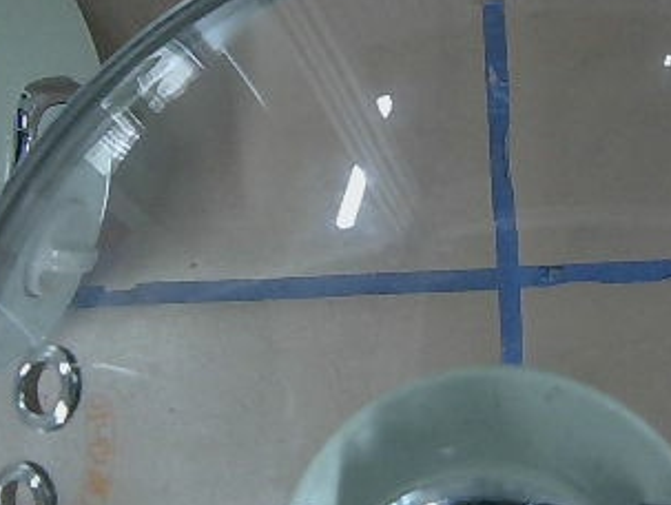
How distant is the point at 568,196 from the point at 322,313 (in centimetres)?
12.2

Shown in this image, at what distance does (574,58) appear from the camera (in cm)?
43.7

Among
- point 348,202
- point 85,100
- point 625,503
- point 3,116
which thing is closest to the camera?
point 625,503

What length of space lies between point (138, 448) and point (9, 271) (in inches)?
8.40

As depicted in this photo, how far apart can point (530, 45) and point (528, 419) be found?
309 mm

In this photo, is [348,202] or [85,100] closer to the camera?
[85,100]

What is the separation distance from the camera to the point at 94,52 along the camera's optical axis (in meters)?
0.440

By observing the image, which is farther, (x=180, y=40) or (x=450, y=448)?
(x=180, y=40)

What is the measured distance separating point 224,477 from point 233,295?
7.5 centimetres

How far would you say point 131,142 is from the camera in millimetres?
223

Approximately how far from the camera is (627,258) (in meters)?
0.454

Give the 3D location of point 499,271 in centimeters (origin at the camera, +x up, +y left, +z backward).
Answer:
(-0.9, -7.5, -46.4)

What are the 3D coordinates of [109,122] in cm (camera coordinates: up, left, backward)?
(2.7, 4.7, -21.9)

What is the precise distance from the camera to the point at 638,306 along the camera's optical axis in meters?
0.456

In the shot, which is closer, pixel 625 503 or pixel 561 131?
pixel 625 503

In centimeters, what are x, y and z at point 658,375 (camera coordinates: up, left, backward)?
(-5.6, -14.6, -45.8)

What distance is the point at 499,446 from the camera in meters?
0.154

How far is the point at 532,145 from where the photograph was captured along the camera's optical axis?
0.453 meters

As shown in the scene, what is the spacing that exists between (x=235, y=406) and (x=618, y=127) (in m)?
0.206

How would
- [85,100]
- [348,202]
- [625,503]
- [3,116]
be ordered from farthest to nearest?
[348,202] → [3,116] → [85,100] → [625,503]

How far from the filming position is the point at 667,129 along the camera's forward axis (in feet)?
1.442

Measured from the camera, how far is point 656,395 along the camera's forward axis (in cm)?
46.0

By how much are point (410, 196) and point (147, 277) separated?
11.8 cm
